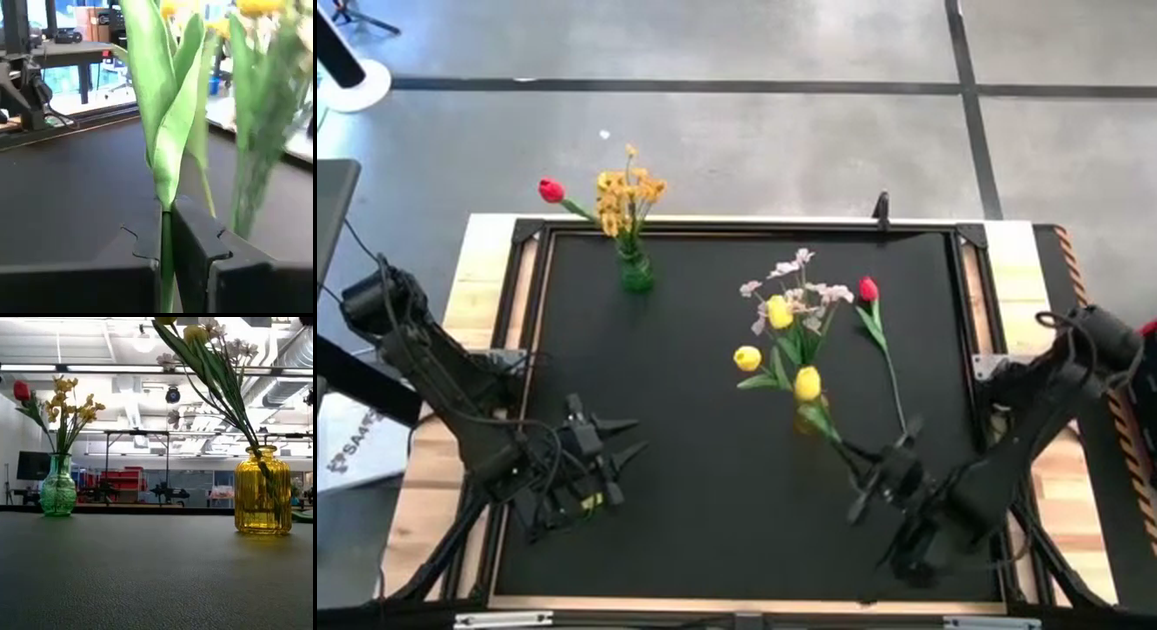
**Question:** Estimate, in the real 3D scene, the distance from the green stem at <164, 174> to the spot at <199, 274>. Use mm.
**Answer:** 39

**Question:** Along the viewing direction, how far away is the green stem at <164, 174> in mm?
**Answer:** 100

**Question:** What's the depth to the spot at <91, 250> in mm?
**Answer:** 358

